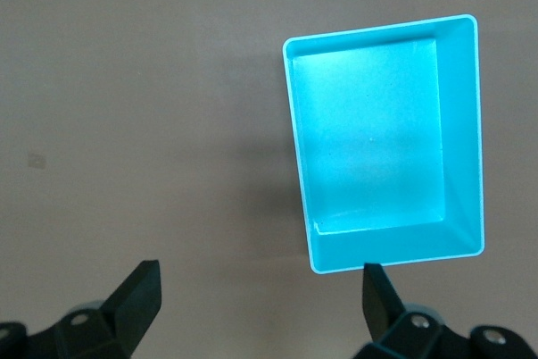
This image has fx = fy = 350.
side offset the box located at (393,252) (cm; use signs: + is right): +16.9
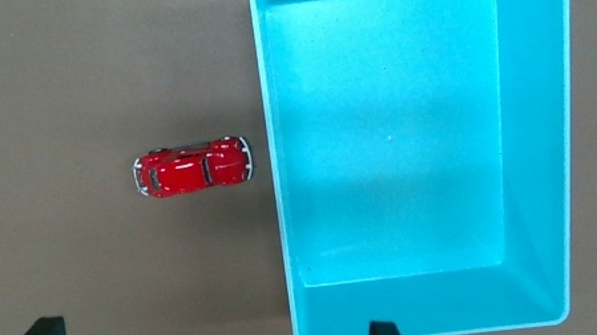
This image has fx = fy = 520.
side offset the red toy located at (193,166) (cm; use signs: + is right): -4.4
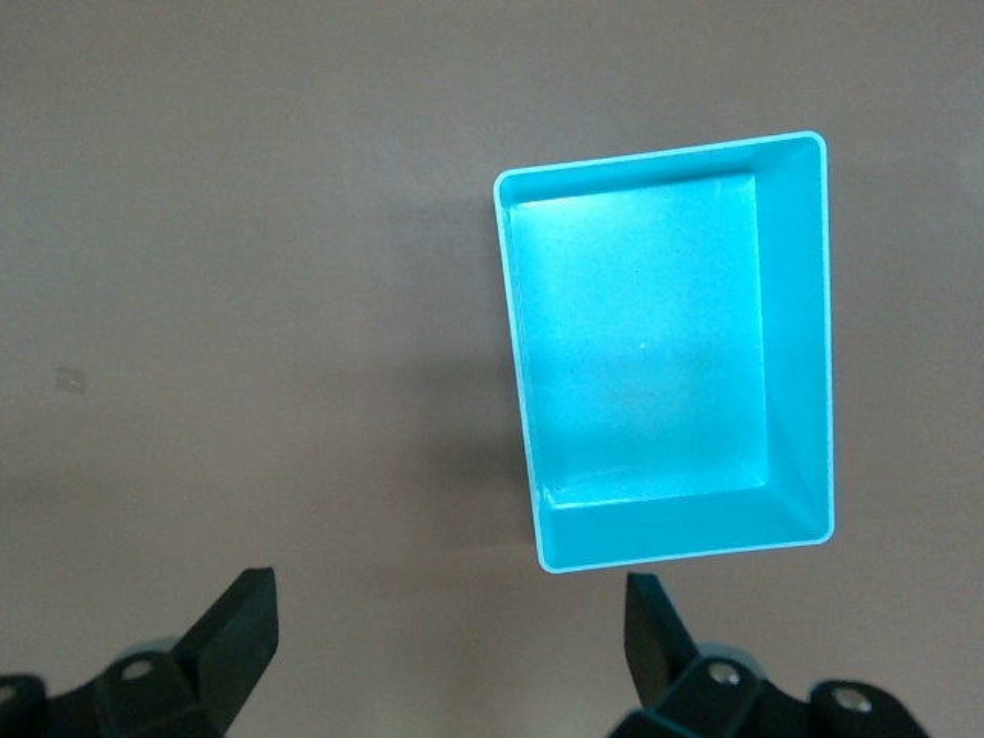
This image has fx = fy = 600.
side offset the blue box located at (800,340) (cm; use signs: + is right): +26.4
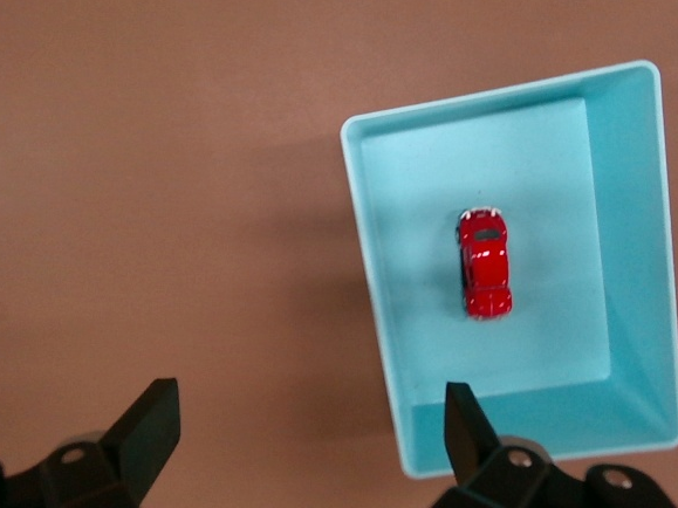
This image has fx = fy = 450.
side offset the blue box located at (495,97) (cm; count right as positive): +13.1
